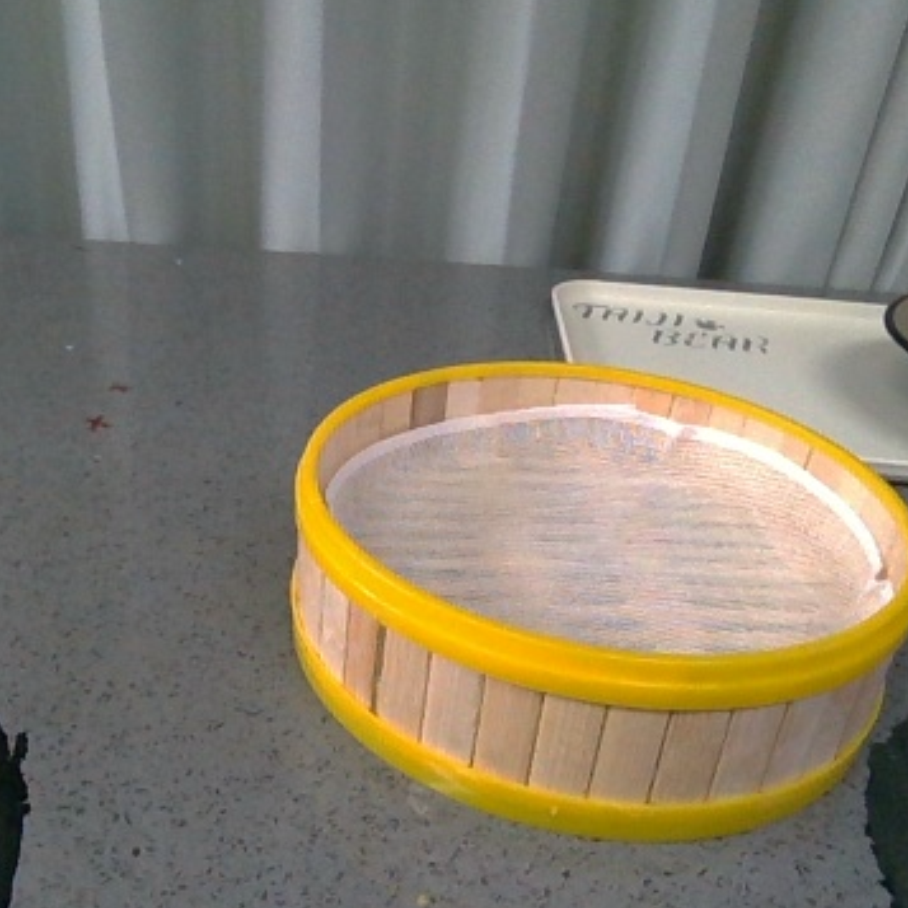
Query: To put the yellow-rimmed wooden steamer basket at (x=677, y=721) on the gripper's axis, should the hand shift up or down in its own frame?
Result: down
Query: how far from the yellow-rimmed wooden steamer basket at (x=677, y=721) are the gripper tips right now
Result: 19.4 cm
